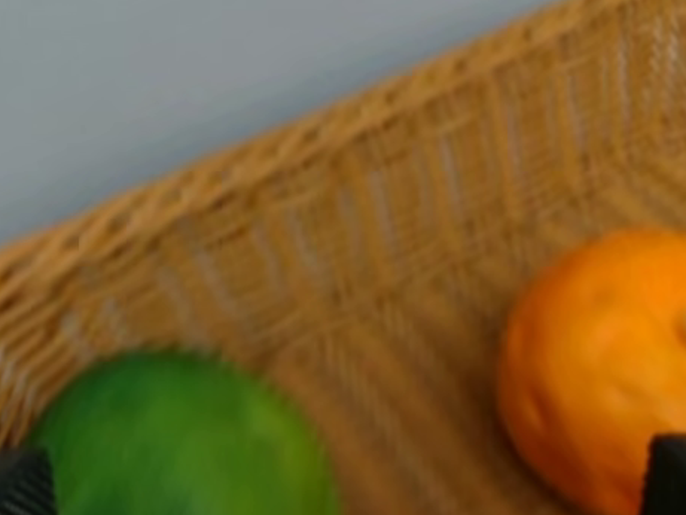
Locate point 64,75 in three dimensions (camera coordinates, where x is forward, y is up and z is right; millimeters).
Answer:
(272, 55, -84)

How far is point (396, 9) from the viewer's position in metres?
0.325

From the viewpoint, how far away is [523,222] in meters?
0.339

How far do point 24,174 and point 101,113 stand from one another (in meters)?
0.032

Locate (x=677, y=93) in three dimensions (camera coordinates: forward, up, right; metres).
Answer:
(0.347, 0.062, 0.126)

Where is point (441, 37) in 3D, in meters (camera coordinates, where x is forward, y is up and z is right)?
(0.344, 0.083, 0.037)

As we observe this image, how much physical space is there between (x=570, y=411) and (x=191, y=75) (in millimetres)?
159

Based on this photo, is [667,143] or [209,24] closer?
[209,24]

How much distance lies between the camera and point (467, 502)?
28.0 cm

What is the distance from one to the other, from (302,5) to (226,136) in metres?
0.054

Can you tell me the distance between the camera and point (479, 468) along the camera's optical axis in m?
0.287

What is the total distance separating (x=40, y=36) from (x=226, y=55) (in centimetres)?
6.3

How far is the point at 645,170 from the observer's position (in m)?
0.348

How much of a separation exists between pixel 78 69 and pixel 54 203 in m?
0.052

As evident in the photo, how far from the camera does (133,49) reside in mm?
278

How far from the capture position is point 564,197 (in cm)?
34.3

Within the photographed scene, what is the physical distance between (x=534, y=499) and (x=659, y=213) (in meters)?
0.120

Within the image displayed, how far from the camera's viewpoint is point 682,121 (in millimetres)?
354

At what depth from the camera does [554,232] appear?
0.336 metres
